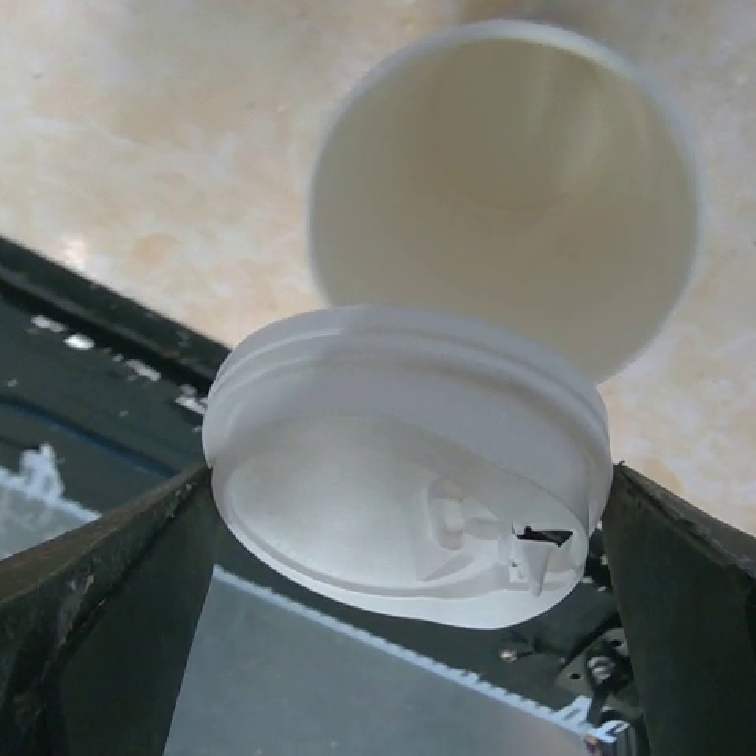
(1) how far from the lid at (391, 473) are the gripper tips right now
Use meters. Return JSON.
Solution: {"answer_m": 0.03}
